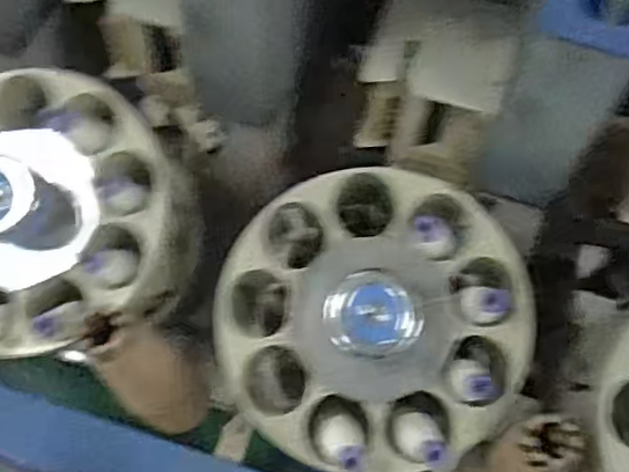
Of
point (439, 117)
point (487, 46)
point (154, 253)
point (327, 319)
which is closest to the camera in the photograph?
point (327, 319)

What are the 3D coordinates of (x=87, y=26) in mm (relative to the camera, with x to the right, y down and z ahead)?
(-251, -232, 780)

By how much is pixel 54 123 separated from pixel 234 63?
20.1 cm

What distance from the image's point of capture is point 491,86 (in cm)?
70.9

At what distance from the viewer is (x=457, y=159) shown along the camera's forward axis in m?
0.794

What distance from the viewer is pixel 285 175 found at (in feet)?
2.871

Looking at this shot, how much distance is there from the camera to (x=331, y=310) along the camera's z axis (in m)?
0.544

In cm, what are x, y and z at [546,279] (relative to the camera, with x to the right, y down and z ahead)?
(29.1, 5.5, 88.5)

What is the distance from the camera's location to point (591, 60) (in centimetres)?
59.1

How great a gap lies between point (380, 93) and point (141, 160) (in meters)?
0.283

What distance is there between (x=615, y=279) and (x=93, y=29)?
2.215 ft

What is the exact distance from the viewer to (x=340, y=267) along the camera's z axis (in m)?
0.597

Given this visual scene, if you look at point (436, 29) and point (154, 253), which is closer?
point (154, 253)

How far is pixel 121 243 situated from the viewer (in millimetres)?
596

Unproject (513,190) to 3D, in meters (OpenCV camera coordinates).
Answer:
(0.218, -0.050, 0.770)

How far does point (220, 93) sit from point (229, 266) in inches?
10.23

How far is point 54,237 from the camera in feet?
2.004

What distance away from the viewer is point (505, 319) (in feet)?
1.879

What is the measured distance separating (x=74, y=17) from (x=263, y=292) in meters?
0.379

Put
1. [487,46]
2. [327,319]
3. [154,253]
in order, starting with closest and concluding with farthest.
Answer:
[327,319]
[154,253]
[487,46]

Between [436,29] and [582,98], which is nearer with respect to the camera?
[582,98]

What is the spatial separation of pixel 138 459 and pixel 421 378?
0.647 m

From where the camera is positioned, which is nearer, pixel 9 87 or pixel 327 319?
pixel 327 319
